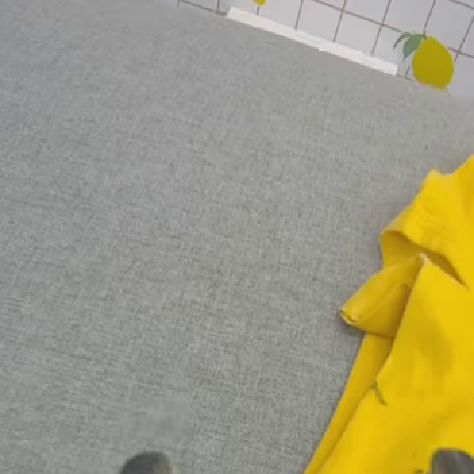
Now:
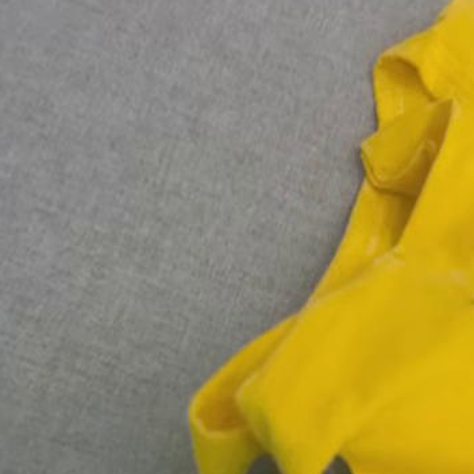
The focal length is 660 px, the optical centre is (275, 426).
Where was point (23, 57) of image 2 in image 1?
[15, 418]
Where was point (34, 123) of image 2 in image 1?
out of view
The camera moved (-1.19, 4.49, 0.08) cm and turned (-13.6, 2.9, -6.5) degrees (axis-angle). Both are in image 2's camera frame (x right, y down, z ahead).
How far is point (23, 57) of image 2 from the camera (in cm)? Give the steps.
Match in image 1: (15, 418)
Lens distortion: too large to triangulate
Estimated depth ≈ 17.4 cm
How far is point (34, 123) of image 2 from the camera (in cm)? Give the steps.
Match in image 1: out of view, so can't triangulate
Estimated depth ≈ 16.9 cm
